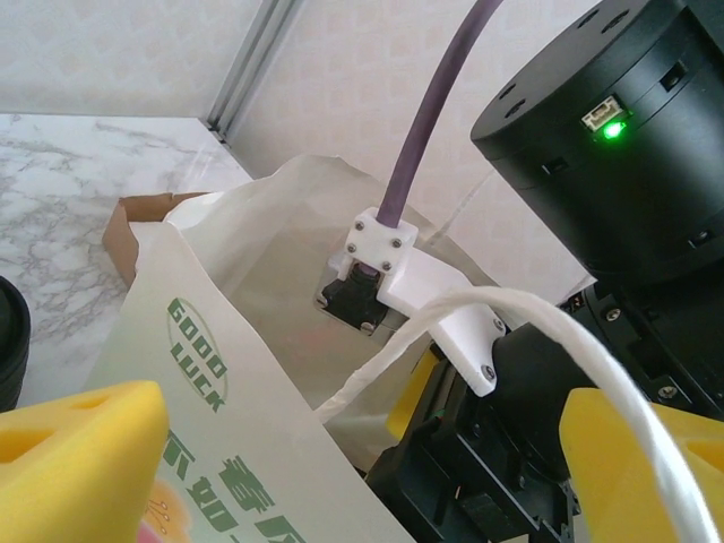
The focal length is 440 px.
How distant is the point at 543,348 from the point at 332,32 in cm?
60.2

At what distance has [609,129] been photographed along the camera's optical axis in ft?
0.324

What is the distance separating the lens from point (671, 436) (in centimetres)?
6.9

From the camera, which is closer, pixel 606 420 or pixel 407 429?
pixel 606 420

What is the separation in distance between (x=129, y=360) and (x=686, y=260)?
167 millimetres

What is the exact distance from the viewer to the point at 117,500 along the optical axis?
0.257ft

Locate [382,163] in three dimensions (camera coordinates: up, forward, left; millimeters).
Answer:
(153, 637, -32)

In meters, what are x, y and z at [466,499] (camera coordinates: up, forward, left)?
(-0.073, 0.139, -0.034)

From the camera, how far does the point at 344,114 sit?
64.7 centimetres

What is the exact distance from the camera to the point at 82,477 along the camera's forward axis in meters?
0.069

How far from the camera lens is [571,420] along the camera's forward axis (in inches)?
3.59

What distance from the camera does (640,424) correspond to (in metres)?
0.068

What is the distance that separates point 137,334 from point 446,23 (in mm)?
551

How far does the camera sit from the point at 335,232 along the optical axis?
0.752 feet

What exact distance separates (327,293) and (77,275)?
1.076 feet

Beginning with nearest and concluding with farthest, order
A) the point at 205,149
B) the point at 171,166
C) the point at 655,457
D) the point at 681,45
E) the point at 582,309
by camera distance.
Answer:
the point at 655,457 → the point at 681,45 → the point at 582,309 → the point at 171,166 → the point at 205,149

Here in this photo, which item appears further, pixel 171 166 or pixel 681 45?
pixel 171 166
